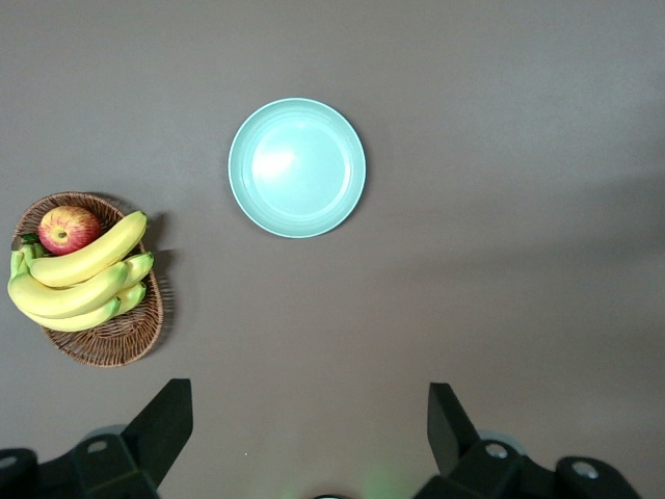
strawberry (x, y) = No strawberry visible
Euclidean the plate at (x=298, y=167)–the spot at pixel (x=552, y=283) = 43 cm
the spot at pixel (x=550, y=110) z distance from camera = 58 cm
